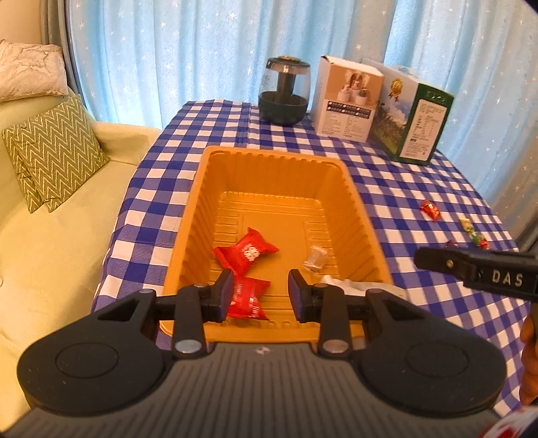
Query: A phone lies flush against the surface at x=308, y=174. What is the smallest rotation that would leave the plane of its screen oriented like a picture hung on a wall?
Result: 16°.
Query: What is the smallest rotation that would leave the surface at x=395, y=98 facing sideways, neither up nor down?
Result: 0°.
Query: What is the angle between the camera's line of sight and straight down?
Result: 45°.
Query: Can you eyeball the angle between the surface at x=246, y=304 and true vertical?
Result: 75°.
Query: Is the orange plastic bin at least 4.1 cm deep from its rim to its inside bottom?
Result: Yes.
